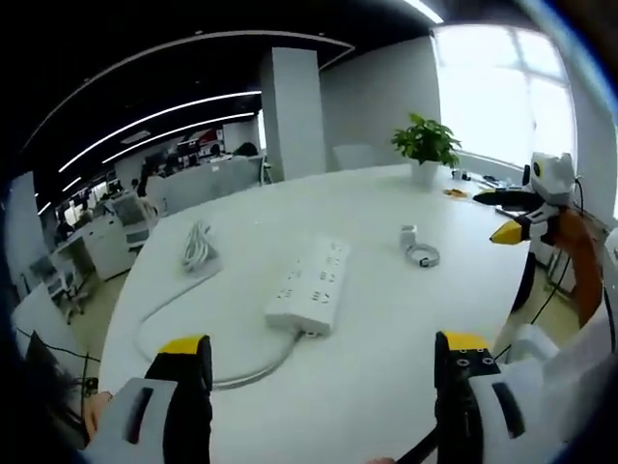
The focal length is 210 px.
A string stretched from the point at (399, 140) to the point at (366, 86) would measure 237.5 centimeters.
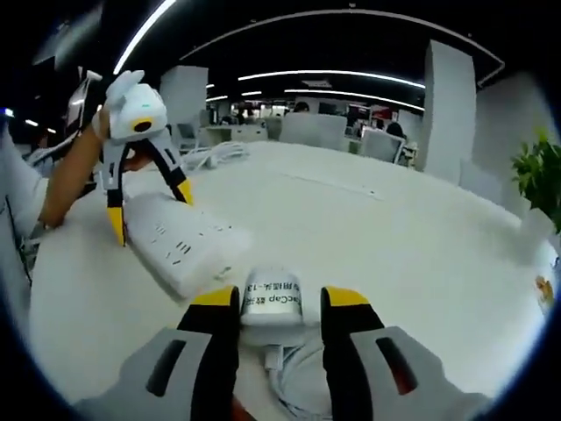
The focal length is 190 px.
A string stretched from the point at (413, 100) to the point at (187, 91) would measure 578.2 centimeters.
